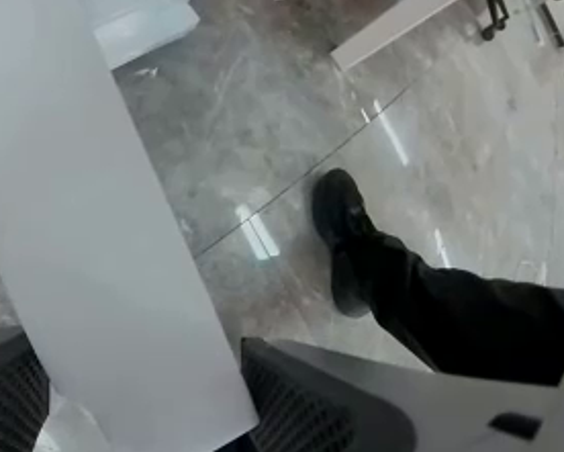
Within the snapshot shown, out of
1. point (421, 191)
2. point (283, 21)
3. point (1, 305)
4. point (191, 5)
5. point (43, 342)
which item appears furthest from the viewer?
point (421, 191)

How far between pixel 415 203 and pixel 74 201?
85.0 centimetres

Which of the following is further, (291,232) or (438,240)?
(438,240)

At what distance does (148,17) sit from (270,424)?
51.2 centimetres

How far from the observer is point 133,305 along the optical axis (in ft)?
0.243

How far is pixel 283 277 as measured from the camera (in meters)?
0.568

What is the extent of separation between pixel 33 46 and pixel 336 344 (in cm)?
67.6

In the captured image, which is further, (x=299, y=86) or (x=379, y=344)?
(x=379, y=344)

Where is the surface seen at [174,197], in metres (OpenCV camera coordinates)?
(-0.161, -0.044, 0.454)

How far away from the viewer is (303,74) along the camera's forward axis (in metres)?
0.626

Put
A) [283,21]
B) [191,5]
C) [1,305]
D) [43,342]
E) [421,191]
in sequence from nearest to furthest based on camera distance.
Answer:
[43,342] → [1,305] → [191,5] → [283,21] → [421,191]

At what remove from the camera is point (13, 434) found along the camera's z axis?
5.4 cm

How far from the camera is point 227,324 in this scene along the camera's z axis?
0.502m

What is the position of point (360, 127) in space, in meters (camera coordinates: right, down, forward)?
(0.184, -0.214, 0.713)

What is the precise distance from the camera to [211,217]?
0.490m

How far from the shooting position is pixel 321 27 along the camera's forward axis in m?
0.676

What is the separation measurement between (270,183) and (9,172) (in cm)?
51.1

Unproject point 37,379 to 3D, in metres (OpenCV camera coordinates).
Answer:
(-0.065, 0.048, 0.066)

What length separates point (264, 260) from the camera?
0.547m

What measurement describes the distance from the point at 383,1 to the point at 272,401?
1.101m

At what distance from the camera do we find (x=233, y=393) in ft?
0.290

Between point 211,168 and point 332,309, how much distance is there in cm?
36.2

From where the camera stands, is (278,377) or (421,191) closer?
(278,377)
